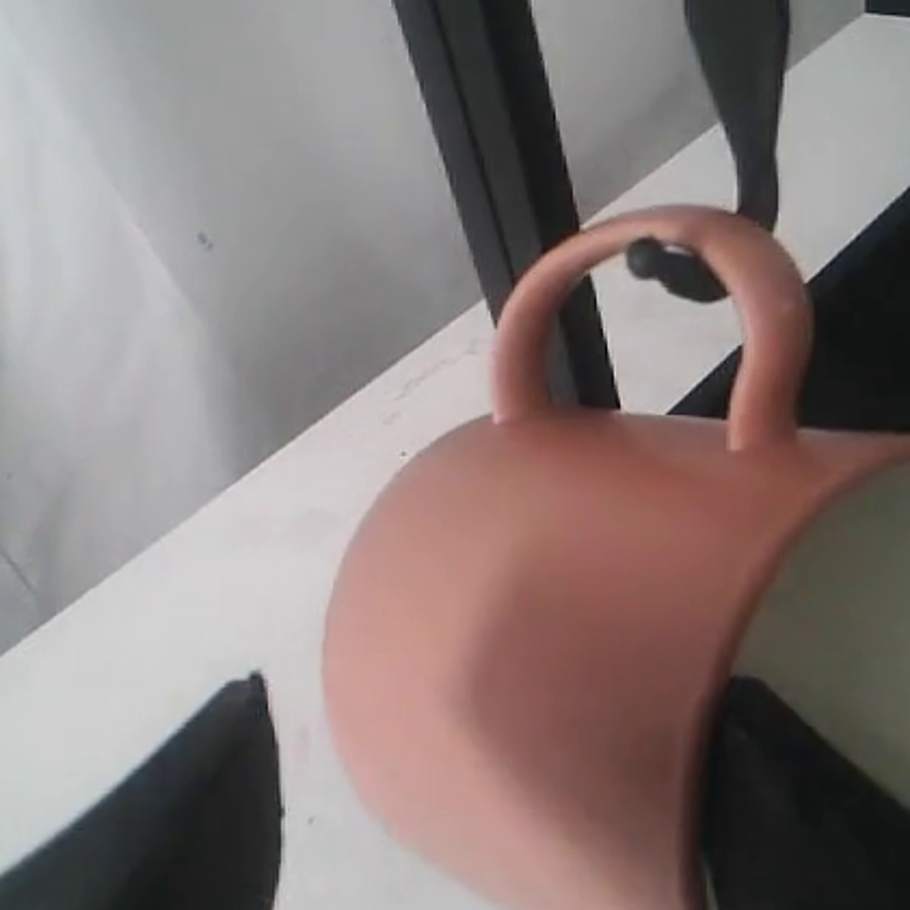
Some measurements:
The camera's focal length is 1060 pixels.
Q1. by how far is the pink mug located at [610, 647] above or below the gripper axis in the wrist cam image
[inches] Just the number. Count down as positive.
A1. -0.5

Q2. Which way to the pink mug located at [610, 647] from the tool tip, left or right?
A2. right

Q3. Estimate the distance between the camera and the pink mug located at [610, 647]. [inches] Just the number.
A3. 4.7

